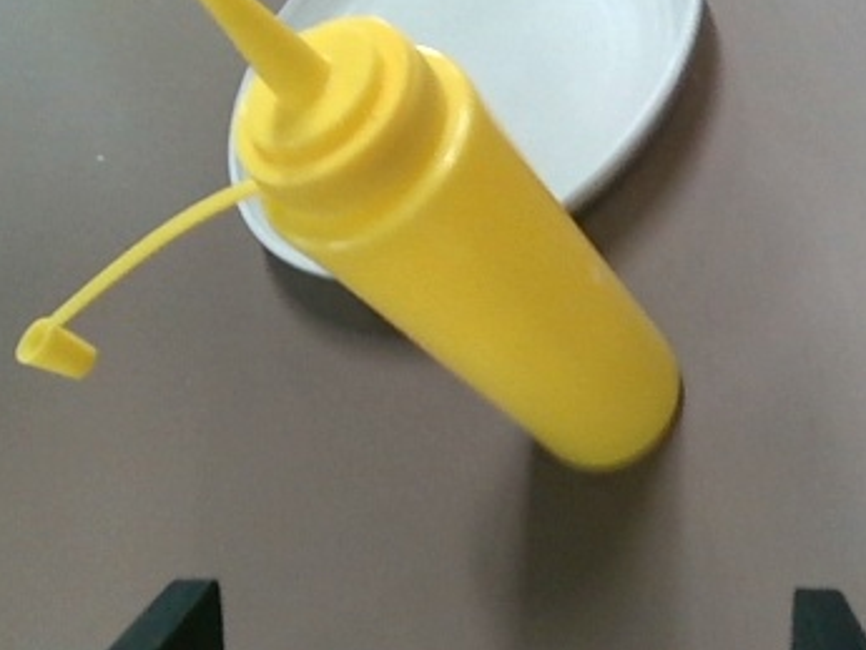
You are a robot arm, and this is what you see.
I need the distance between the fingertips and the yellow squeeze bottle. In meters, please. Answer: ~0.080 m
